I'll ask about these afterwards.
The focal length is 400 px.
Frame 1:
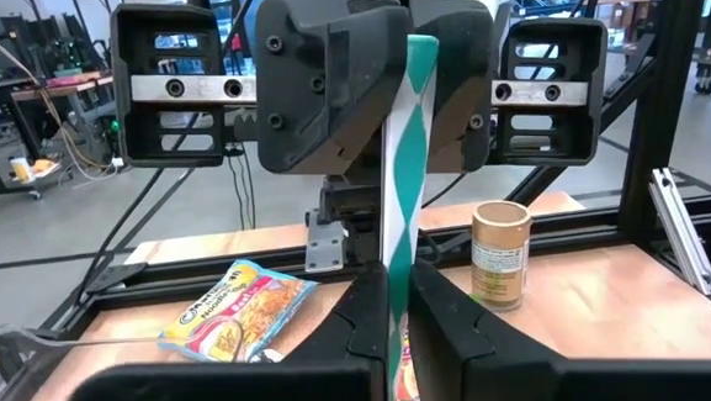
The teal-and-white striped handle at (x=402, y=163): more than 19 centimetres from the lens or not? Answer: No
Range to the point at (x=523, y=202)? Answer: 49.3 centimetres, roughly.
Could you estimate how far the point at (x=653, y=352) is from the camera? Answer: The point at (x=653, y=352) sits about 36.7 centimetres away.
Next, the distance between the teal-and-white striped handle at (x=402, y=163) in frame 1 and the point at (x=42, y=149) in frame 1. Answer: roughly 445.1 centimetres
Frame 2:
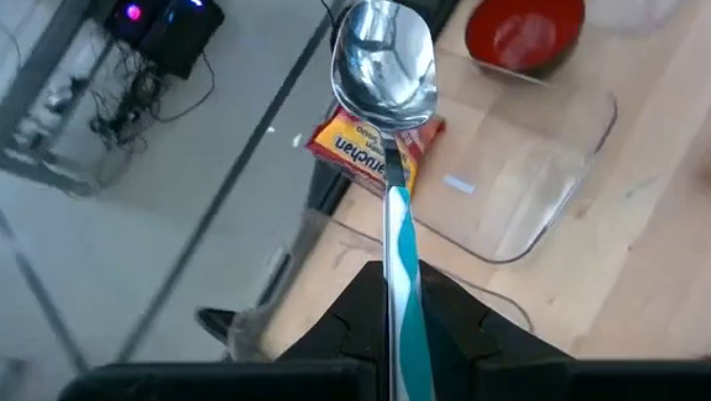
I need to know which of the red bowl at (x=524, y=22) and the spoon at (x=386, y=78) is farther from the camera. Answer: The red bowl lies farther out.
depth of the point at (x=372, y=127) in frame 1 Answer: Its depth is about 9.8 centimetres.
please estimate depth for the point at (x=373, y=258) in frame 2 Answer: Close to 46.3 centimetres.
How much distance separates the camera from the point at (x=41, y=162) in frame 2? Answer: Close to 224.9 centimetres.
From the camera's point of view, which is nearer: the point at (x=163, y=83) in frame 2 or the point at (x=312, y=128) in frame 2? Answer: Closer: the point at (x=312, y=128) in frame 2
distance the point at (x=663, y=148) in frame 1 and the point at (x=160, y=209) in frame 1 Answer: Close to 301.5 centimetres.
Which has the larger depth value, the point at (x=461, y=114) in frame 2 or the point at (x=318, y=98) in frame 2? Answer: It's the point at (x=318, y=98) in frame 2.
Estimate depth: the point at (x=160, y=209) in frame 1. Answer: Close to 289.6 centimetres.
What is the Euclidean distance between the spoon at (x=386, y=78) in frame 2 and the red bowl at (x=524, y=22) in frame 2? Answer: 38.0 centimetres
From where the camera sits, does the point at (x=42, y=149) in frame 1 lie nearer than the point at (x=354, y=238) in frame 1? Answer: No
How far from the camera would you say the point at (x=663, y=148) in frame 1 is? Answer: 46.9 centimetres or so.
